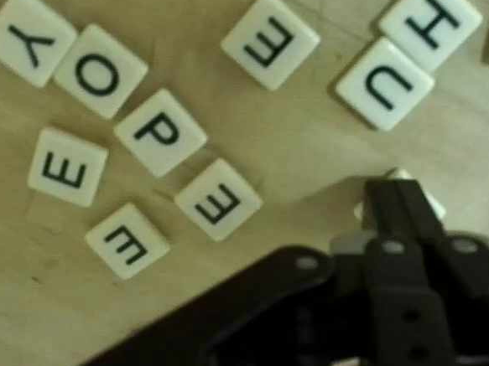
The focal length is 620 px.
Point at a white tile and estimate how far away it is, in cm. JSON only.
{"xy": [271, 41], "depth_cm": 15.5}
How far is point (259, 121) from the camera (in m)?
0.167
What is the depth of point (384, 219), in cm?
14.3
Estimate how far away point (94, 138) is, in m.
0.171
